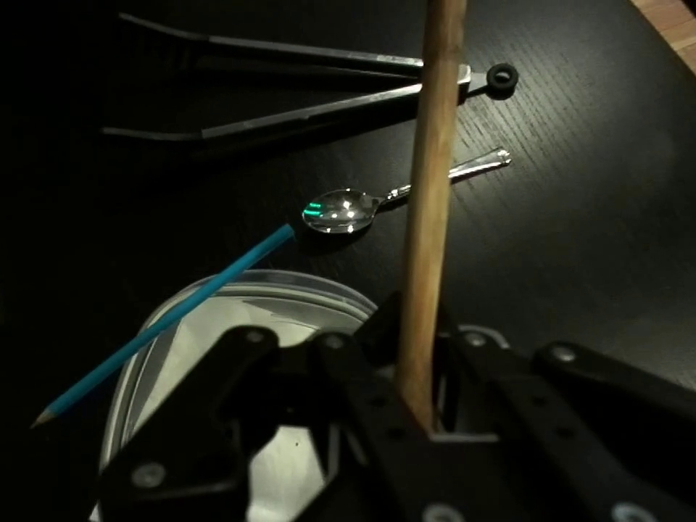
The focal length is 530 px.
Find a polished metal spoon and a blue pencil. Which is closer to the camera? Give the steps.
Polished metal spoon: at (340, 211), depth ≈ 39.1 cm
Blue pencil: at (167, 319), depth ≈ 28.6 cm
Comparison: 28.6 < 39.1
Closer: blue pencil
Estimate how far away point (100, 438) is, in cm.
36.9
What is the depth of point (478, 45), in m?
0.438
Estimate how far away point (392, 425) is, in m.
0.086
